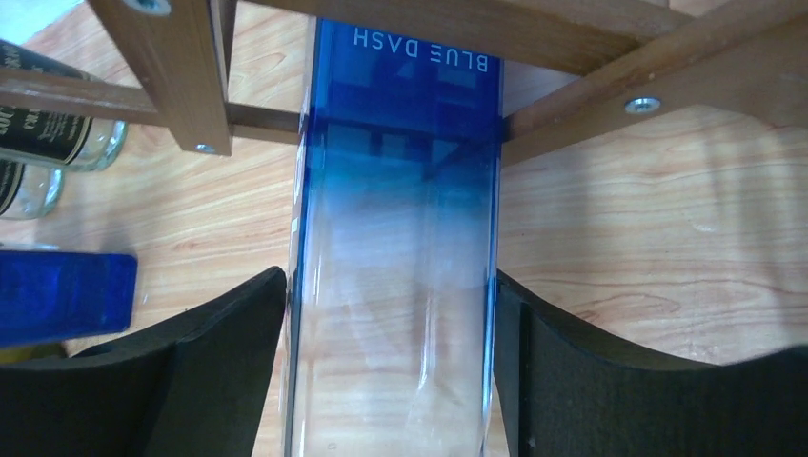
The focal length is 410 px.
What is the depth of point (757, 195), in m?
0.152
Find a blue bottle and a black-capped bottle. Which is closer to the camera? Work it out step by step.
Blue bottle: pixel (393, 248), depth: about 11.8 cm
Black-capped bottle: pixel (69, 142), depth: about 30.4 cm
Compare the depths: 11.8 < 30.4
Closer to the camera: blue bottle
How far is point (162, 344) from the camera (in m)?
0.078
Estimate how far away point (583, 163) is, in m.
0.180
